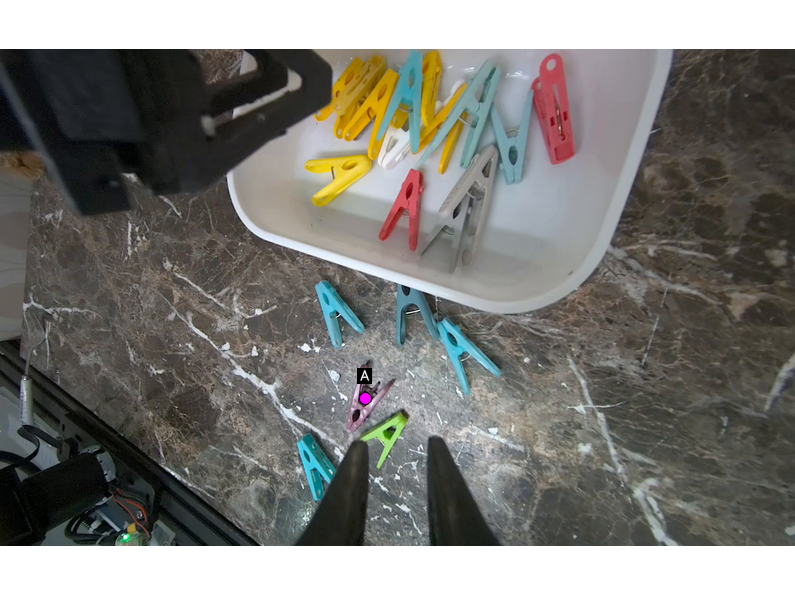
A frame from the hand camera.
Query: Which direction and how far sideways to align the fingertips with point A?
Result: left 2.8 centimetres
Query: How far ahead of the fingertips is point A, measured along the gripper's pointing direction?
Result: 11.7 centimetres
